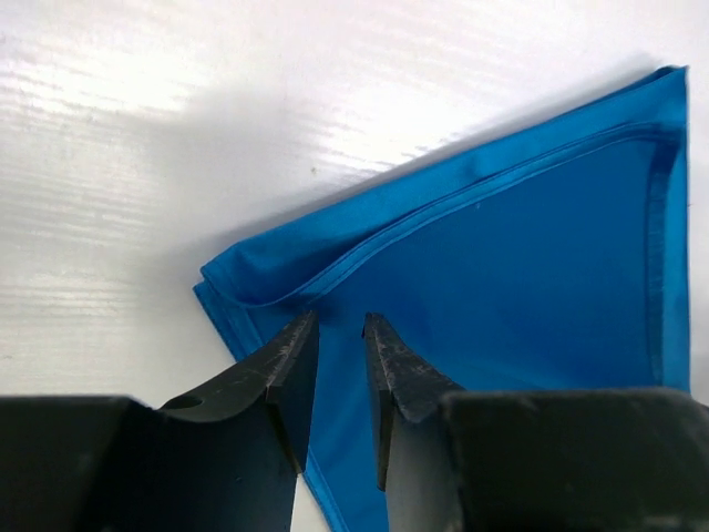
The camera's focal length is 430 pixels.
> closer to camera: point (x=8, y=203) or point (x=489, y=231)?
point (x=8, y=203)
> Tell me how far into the scene point (x=269, y=337) sits, measured from the camera. (Unit: inches)
7.2
> How far is point (x=645, y=98) from me, looking through this camera (inches)?
7.9
> How far away does point (x=506, y=45) sit from the point where this was shot (inches)?
7.3
> How far away does point (x=358, y=171) sit from the point where this was shot (inches)?
7.0
> Is point (x=267, y=29) less than 4 inches away from where the picture was taken? Reply YES or NO.
NO
